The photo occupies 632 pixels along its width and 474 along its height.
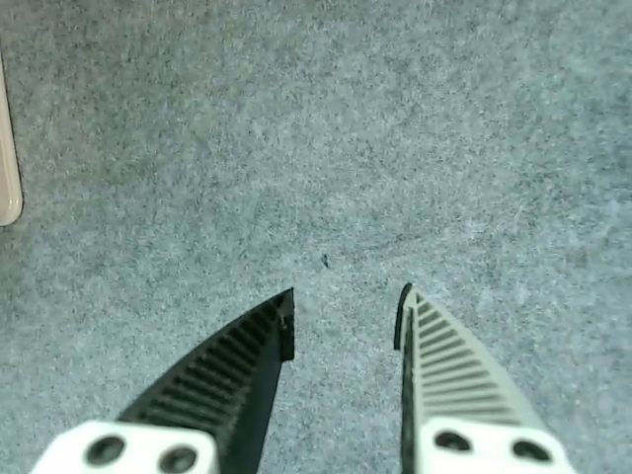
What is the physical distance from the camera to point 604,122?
18.4cm

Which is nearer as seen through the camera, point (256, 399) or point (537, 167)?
point (256, 399)

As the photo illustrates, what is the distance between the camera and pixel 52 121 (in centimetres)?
26.1

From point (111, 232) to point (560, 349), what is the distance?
0.236 meters

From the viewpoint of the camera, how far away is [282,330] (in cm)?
12.3

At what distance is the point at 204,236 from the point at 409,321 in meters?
0.156

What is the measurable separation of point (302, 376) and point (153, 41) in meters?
0.192

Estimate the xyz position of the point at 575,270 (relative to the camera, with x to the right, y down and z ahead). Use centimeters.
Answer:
(11.3, 1.6, 19.1)

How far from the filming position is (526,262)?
197 mm

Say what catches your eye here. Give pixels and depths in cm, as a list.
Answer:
- grey worktop (326, 127): 22.1 cm

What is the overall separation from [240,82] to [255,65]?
0.037 feet

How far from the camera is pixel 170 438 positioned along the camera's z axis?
0.073m

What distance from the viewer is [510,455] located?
0.070 m

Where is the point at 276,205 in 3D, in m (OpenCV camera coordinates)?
(-0.016, -0.014, 0.230)

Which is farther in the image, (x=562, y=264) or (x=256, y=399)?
(x=562, y=264)

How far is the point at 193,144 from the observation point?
239 mm

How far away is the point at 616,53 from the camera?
180 mm
